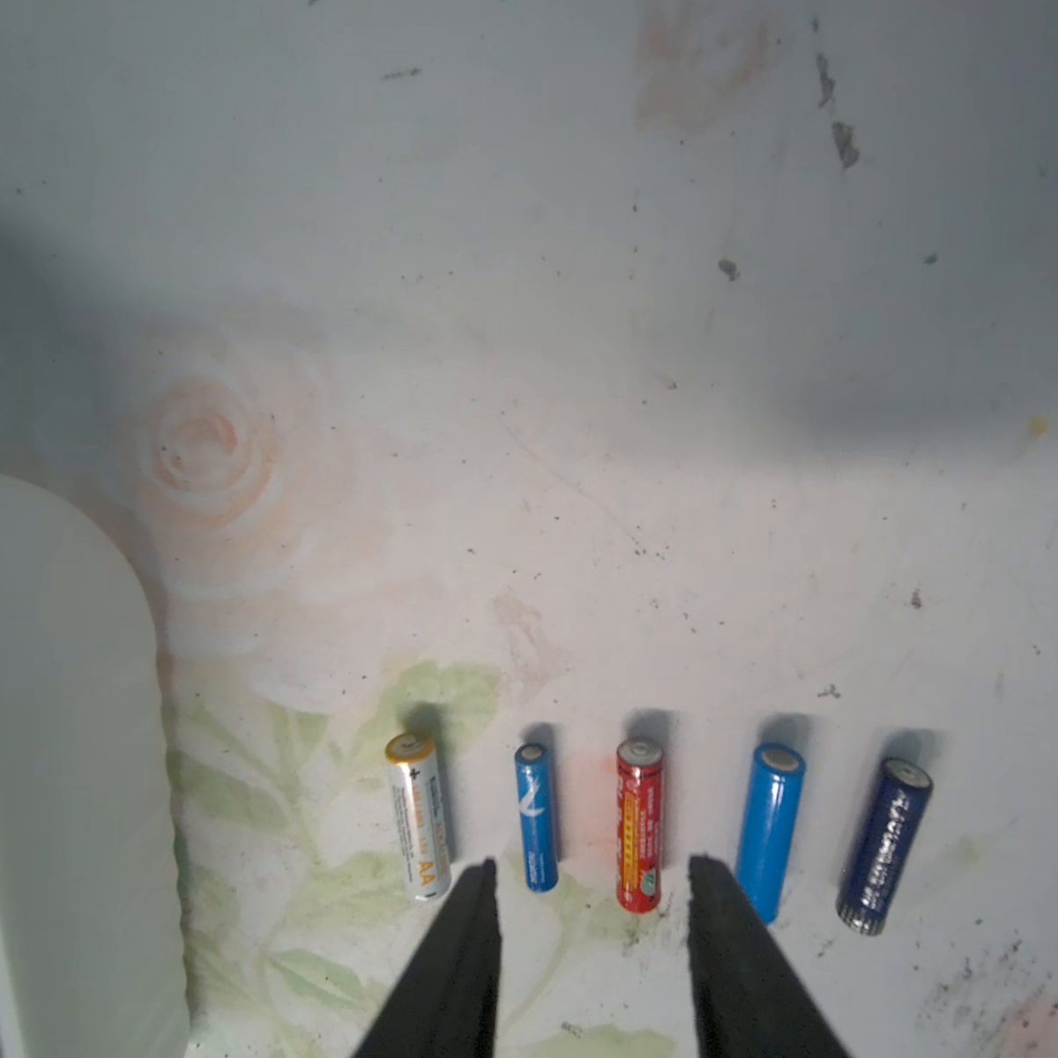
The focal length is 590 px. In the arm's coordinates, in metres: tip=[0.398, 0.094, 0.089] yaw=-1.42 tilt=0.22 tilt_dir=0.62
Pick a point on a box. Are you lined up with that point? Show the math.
Box: pixel (26, 640)
Spot straight below the gripper: (607, 661)
Error right in the image ≈ -0.126 m
Error up in the image ≈ 0.020 m
Image right, in the arm's axes = (cos(yaw), sin(yaw)) = (cos(-1.42), sin(-1.42)) = (0.150, -0.989)
Image up, in the arm's axes = (-sin(yaw), cos(yaw)) = (0.989, 0.150)
Move = error right * image right + error up * image up = -0.126 * (0.150, -0.989) + 0.020 * (0.989, 0.150) = (0.001, 0.128) m
Goal = tip + move = (0.398, 0.094) + (0.001, 0.128) = (0.399, 0.222) m
Length of the move = sqrt(0.001^2 + 0.128^2) = 0.128 m
Lined up (within 0.02 m)? 0.128 >= 0.02, so no
